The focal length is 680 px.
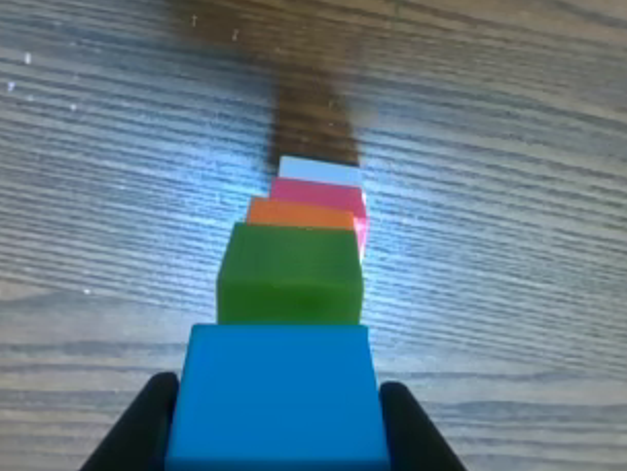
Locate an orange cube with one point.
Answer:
[301,212]

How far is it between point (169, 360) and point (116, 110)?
92 millimetres

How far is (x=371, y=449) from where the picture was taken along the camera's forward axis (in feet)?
0.258

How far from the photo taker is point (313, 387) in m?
0.089

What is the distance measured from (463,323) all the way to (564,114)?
7.7 centimetres

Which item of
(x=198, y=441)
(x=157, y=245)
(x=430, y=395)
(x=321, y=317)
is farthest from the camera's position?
(x=430, y=395)

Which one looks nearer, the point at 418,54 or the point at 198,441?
the point at 198,441

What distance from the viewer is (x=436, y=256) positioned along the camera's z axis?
22.8 centimetres

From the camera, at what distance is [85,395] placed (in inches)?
9.73

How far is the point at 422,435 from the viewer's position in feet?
0.261

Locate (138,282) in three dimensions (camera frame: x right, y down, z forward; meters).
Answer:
(-0.061, 0.016, 0.230)

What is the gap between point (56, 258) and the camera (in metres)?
0.226

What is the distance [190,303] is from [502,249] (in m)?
0.107

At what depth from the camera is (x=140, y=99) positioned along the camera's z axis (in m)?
0.208

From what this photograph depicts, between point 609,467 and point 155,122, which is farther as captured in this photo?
point 609,467

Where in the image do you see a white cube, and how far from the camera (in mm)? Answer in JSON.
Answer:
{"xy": [317, 169], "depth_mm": 212}

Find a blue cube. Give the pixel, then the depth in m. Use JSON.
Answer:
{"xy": [276, 397], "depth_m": 0.087}

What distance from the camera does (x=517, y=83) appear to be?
0.208 metres

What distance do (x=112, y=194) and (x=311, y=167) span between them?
0.066m

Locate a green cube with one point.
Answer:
(290,274)

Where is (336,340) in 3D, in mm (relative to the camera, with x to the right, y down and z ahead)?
(3, 15, 98)
